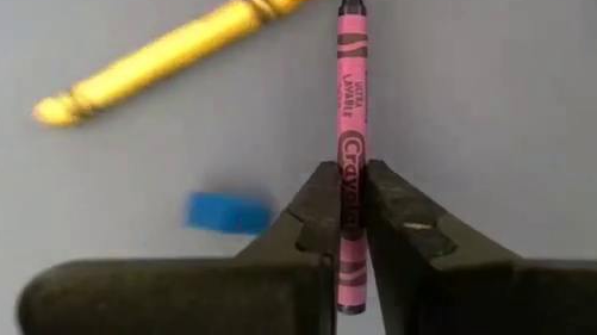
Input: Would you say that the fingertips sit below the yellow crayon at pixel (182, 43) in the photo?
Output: Yes.
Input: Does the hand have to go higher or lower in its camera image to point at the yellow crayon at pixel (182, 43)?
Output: Head up to aim at the yellow crayon at pixel (182, 43).
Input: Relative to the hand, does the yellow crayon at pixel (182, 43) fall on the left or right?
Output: Should be left.
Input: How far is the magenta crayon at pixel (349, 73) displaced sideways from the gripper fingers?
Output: My estimate is 0.002 metres to the left.
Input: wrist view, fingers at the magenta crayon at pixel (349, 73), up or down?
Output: Camera frame says up.
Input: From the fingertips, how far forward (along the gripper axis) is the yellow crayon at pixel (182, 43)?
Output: It's 0.017 metres.
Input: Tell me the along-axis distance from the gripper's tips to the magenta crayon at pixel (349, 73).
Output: Around 0.006 metres to go.
